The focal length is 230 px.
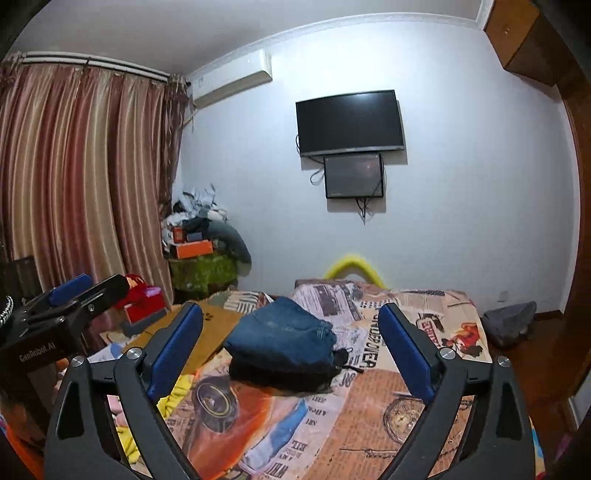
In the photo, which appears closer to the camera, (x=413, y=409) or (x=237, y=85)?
(x=413, y=409)

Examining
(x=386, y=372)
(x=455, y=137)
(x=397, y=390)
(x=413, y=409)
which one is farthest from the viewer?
(x=455, y=137)

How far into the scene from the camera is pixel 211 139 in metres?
1.934

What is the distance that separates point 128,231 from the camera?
1.523 meters

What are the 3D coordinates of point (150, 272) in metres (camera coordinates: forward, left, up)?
(1.652, 1.159, -0.237)

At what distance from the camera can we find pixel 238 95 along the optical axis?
1.722 metres

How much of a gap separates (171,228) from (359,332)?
5.724ft

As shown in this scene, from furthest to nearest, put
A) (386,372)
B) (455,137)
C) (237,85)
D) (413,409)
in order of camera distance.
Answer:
(237,85)
(455,137)
(386,372)
(413,409)

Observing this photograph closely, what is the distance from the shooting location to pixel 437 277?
135.8 cm

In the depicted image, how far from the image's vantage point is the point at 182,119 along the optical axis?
1.964 metres

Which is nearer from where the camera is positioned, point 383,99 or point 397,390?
point 397,390

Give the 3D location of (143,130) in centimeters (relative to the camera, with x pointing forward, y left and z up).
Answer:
(158.0, 132.6, 103.8)

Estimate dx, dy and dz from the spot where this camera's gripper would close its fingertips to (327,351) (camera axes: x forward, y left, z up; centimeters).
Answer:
(31.9, -8.1, -19.4)

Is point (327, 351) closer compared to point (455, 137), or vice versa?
point (327, 351)

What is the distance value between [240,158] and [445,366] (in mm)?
1994

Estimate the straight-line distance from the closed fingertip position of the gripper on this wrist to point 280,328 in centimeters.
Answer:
46.2

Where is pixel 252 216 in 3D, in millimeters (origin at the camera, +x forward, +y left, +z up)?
(1892, 303, 233)

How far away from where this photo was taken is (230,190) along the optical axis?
193.9cm

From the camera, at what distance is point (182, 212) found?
1965mm

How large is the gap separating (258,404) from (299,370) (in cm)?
13.9

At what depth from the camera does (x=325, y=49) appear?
131.4 cm

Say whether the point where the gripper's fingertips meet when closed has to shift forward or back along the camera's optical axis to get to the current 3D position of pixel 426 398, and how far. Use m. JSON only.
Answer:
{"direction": "back", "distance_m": 0.072}

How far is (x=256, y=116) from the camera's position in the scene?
169.1 cm

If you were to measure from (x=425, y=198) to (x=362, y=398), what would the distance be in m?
1.342

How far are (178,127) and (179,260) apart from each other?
1371mm

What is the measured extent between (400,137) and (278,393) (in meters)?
1.499

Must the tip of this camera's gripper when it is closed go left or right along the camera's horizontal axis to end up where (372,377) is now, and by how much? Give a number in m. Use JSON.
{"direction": "right", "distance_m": 0.198}
